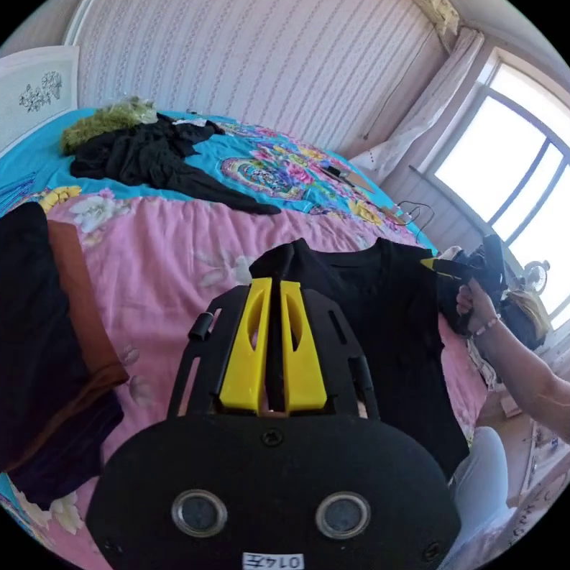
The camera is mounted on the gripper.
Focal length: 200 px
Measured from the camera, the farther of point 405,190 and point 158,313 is point 405,190.
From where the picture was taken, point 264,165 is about 0.77 m away.
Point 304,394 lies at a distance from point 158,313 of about 0.27 m.
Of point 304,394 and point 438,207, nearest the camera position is point 304,394.
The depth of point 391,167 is 1.76 m.
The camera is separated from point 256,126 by 1.27 m.
